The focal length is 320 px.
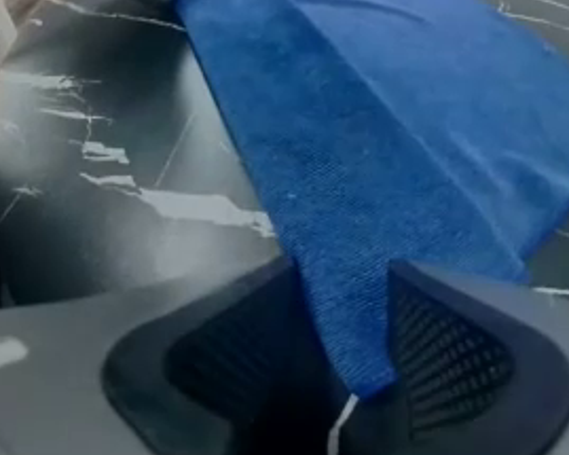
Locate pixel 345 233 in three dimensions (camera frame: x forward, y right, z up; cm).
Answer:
(13.2, 2.5, -0.3)

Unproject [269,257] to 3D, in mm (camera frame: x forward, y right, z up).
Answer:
(142, -6, -13)

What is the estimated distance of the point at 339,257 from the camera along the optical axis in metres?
0.131

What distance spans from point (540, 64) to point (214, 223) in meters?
0.249

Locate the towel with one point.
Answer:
(402, 121)

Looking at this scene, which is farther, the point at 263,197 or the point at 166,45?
the point at 166,45

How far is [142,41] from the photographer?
7.68 inches

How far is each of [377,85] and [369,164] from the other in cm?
6.3

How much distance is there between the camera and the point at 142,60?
18.6 centimetres

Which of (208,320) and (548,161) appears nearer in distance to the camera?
(208,320)

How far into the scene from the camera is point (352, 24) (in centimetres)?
19.2

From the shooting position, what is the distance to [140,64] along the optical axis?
7.25 inches

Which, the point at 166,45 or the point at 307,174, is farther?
the point at 166,45

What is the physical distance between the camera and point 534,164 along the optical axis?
0.137m

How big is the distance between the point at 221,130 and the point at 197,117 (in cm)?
1.7

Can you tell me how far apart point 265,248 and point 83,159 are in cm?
10.3

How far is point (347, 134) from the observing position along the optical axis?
140 millimetres

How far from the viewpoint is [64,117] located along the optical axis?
16.6cm
